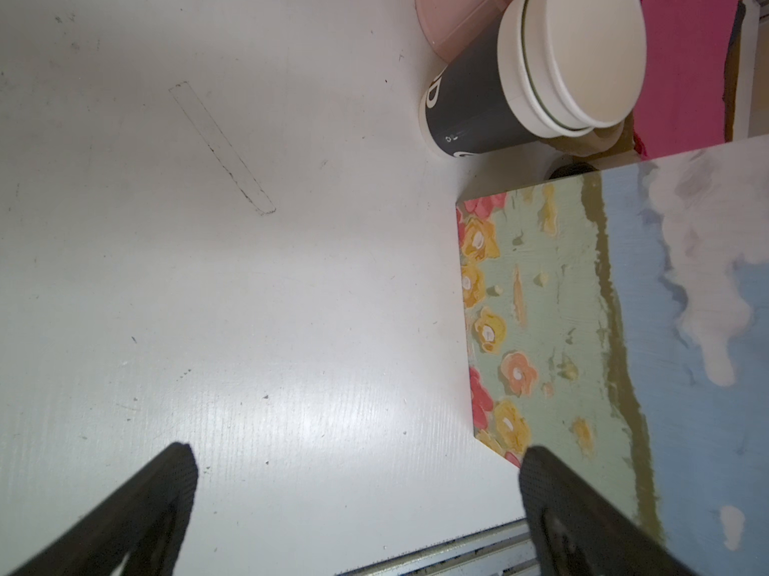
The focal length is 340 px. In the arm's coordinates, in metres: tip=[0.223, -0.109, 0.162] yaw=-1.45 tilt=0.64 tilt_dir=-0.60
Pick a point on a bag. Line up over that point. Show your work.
Bag: at (660, 339)
Going straight down, the gripper lands at: (256, 355)
Gap right in the picture ≈ 0.176 m
Gap up in the picture ≈ 0.020 m
Picture right, in the arm's axes = (cos(yaw), sin(yaw)) = (cos(-1.45), sin(-1.45)) = (0.121, -0.993)
Picture up, in the arm's axes = (-sin(yaw), cos(yaw)) = (0.993, 0.121)
Move = gap right × picture right + gap up × picture up = 0.176 × (0.121, -0.993) + 0.020 × (0.993, 0.121) = (0.041, -0.172) m
Goal = tip + move = (0.223, -0.109) + (0.041, -0.172) = (0.264, -0.281) m
Distance to move = √(0.041² + (-0.172)²) = 0.177 m
Already lined up (within 0.02 m)? 0.177 ≥ 0.02, so no
